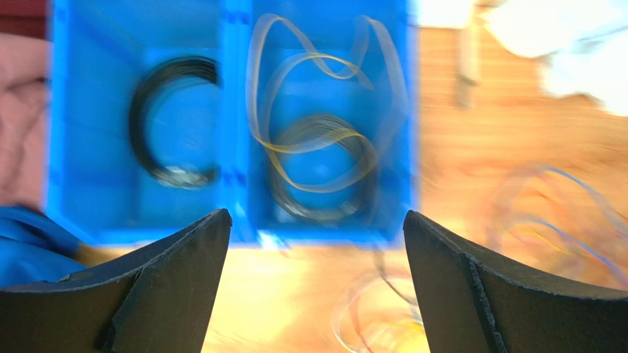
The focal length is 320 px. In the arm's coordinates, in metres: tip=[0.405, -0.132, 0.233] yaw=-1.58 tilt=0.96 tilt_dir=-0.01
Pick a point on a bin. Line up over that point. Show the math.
Bin: at (234, 111)
Where the gripper would land: (315, 212)
Gap right in the image ~ -0.068 m
Gap up in the image ~ 0.083 m
Image right, in the arm's axes = (cos(yaw), sin(yaw)) = (cos(-1.58), sin(-1.58)) = (-0.009, -1.000)
Image up, in the arm's axes = (-sin(yaw), cos(yaw)) = (1.000, -0.009)
Move = gap right * image right + gap up * image up = -0.068 * (-0.009, -1.000) + 0.083 * (1.000, -0.009) = (0.084, 0.067) m
Target = tip + move = (0.405, -0.132) + (0.084, 0.067) = (0.489, -0.065) m
Distance to move = sqrt(0.084**2 + 0.067**2) = 0.107 m
Lined up to begin with (within 0.02 m)? 0.107 >= 0.02, so no
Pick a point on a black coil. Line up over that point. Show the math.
Black coil: at (176, 121)
Where the gripper would land: (315, 212)
Gap right in the image ~ -0.163 m
Gap up in the image ~ 0.103 m
Image right, in the arm's axes = (cos(yaw), sin(yaw)) = (cos(-1.58), sin(-1.58)) = (-0.009, -1.000)
Image up, in the arm's axes = (-sin(yaw), cos(yaw)) = (1.000, -0.009)
Move = gap right * image right + gap up * image up = -0.163 * (-0.009, -1.000) + 0.103 * (1.000, -0.009) = (0.104, 0.162) m
Target = tip + move = (0.405, -0.132) + (0.104, 0.162) = (0.509, 0.030) m
Distance to move = sqrt(0.104**2 + 0.162**2) = 0.193 m
Lined up to begin with (within 0.02 m)? 0.193 >= 0.02, so no
